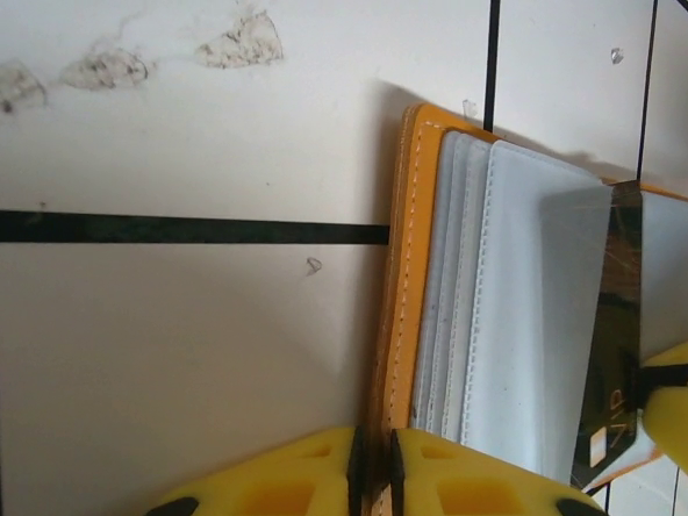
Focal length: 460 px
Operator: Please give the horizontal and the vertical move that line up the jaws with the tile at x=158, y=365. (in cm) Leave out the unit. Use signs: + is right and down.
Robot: (-3.3, -3.0)
